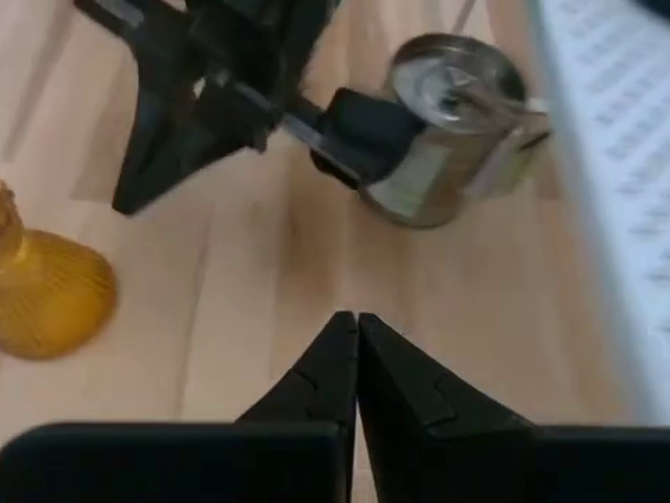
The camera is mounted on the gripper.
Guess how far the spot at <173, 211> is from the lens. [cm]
28.0 centimeters
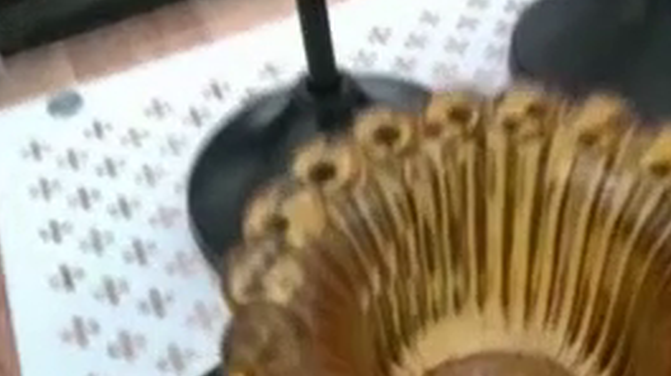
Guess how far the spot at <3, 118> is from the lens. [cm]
23.4 centimeters
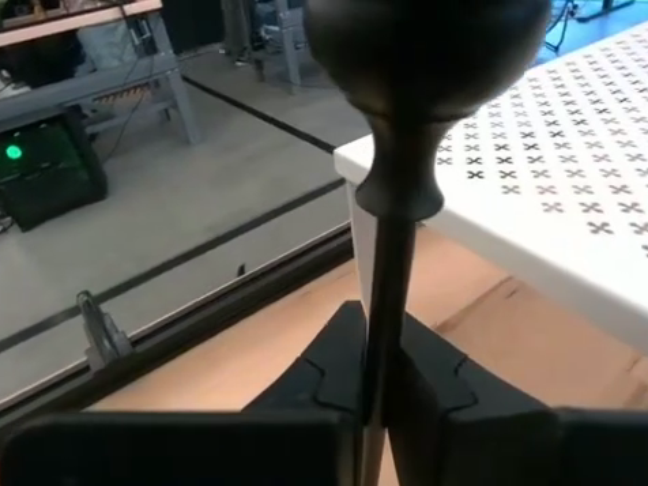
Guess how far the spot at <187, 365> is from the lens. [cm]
31.4 centimeters
